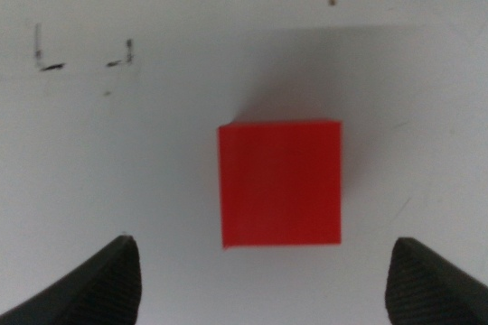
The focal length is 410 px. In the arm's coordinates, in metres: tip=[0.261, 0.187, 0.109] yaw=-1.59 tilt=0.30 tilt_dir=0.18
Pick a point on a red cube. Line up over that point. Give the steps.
Red cube: pixel (282, 184)
Where the gripper would land: (260, 234)
Error right in the picture ≈ 0.010 m
Error up in the picture ≈ 0.021 m
Picture right, in the arm's axes = (cos(yaw), sin(yaw)) = (cos(-1.59), sin(-1.59)) = (-0.019, -1.000)
Picture up, in the arm's axes = (-sin(yaw), cos(yaw)) = (1.000, -0.019)
Move = error right × picture right + error up × picture up = 0.010 × (-0.019, -1.000) + 0.021 × (1.000, -0.019) = (0.021, -0.010) m
Goal = tip + move = (0.261, 0.187) + (0.021, -0.010) = (0.282, 0.177) m
Length of the move = √(0.021² + (-0.010)²) = 0.023 m
Lined up before the move (within 0.02 m)? 0.023 ≥ 0.02, so no
